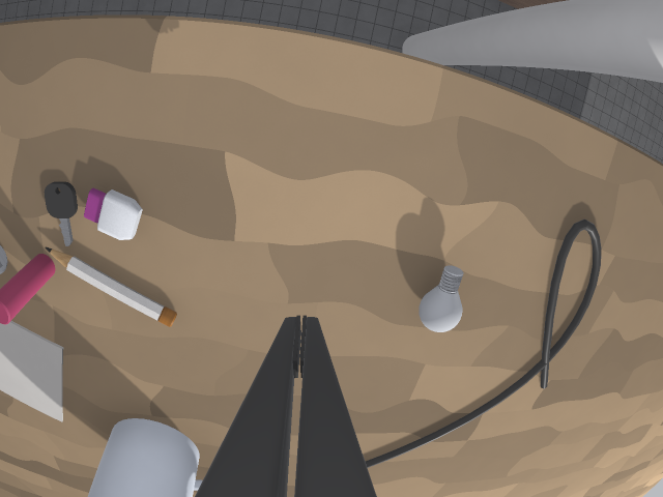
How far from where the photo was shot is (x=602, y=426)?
0.346 m

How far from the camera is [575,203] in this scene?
0.210 metres

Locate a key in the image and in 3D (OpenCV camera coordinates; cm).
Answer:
[62, 206], at (-15.2, -2.4, 17.8)

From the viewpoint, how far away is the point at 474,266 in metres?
0.223

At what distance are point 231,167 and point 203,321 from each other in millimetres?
99

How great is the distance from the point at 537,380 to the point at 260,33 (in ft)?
1.064

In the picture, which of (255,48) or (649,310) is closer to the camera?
(255,48)

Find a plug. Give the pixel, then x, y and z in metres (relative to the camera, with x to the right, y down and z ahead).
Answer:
(113, 213), at (-0.114, -0.018, 0.177)

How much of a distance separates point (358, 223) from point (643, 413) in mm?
498

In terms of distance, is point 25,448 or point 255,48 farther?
point 25,448

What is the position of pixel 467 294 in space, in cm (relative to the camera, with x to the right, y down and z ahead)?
(8.7, 2.9, 23.2)

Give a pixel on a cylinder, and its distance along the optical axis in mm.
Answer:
(21, 289), 161 mm

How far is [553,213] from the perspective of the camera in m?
0.212

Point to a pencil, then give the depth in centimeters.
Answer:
(115, 288), 19.8 centimeters

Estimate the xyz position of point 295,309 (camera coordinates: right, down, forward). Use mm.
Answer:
(-21, 36, 224)

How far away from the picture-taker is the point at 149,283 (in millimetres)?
208

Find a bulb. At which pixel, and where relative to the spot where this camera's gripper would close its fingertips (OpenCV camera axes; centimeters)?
[442, 302], offset (7.5, -0.1, 5.0)

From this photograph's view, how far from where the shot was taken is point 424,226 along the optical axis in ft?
0.682

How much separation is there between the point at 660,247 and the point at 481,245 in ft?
0.615

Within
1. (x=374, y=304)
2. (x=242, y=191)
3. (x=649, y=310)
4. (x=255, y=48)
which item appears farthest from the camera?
(x=649, y=310)

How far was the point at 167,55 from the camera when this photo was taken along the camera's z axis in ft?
0.510

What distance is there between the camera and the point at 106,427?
0.870 ft
